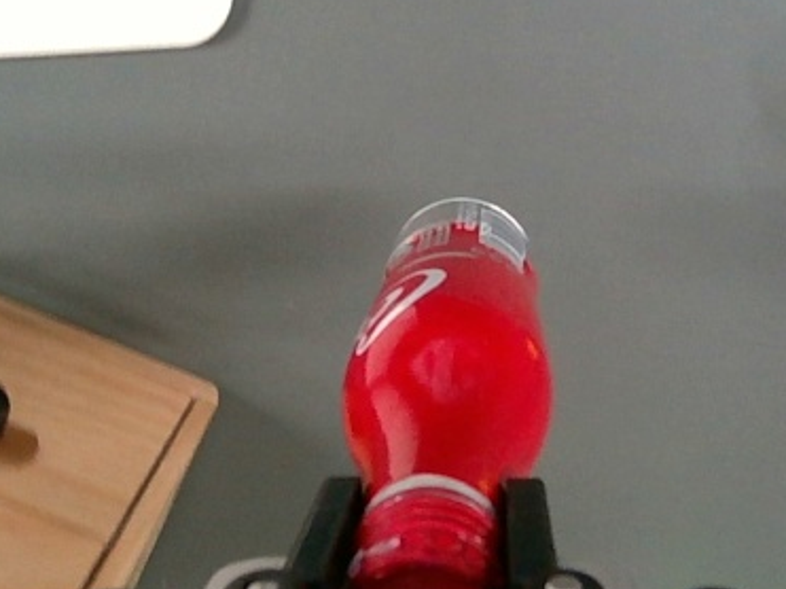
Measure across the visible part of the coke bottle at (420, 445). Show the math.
Physical span ≈ 4.2 cm
Endpoints: (348, 445), (541, 445)
Span in the image = 541 - 348 = 193 px
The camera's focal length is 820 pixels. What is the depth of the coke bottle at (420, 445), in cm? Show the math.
Distance = focal length * physical span / span in the image = 820 * 4.2 / 193 = 17.8 cm
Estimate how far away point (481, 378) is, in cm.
17.5
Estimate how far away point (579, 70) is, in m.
0.503
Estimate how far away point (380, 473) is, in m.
0.157
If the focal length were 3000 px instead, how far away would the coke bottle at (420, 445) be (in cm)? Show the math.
Distance = focal length * physical span / span in the image = 3000 * 4.2 / 193 = 65.3 cm
